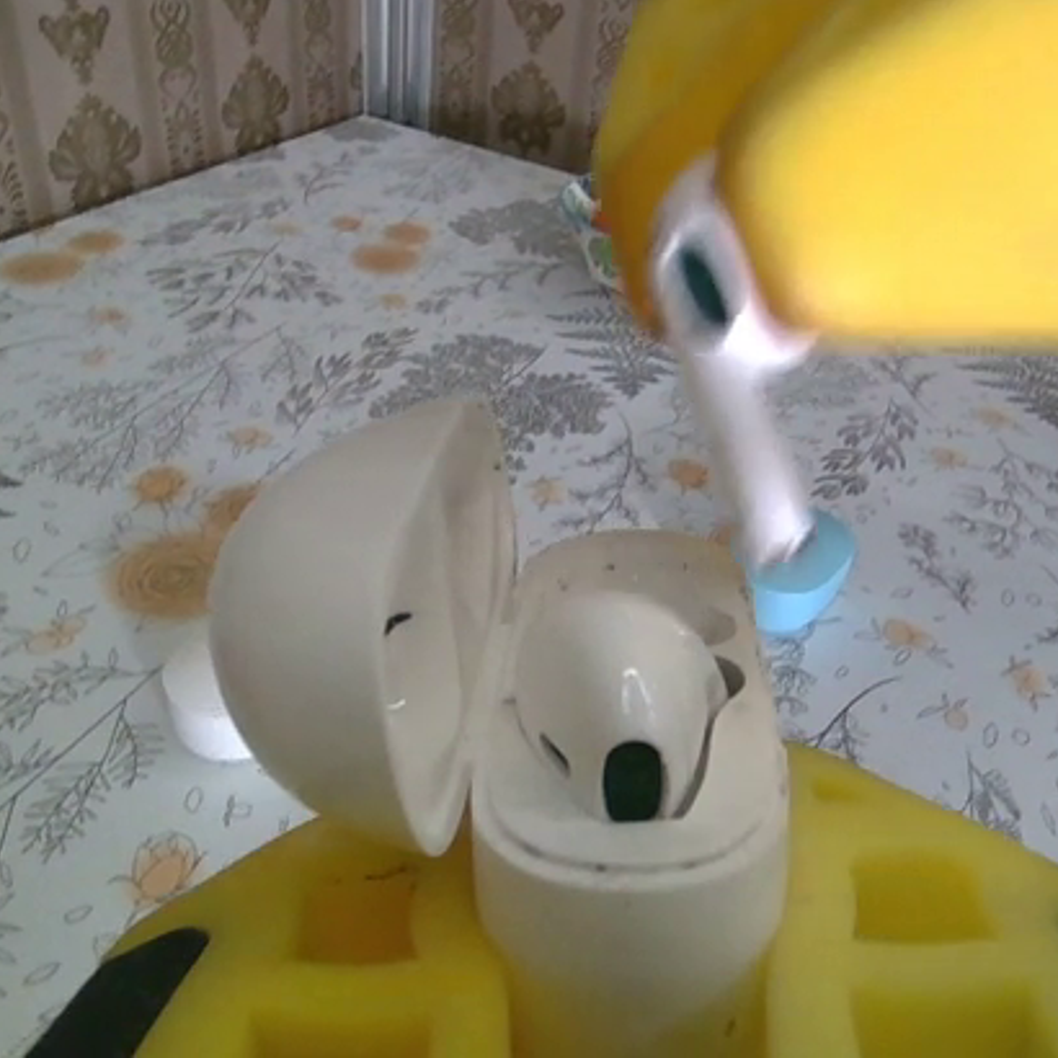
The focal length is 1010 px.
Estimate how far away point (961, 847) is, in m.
0.069
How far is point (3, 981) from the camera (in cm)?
24.0
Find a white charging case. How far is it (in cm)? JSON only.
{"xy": [625, 878], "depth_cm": 5.5}
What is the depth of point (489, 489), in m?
0.081
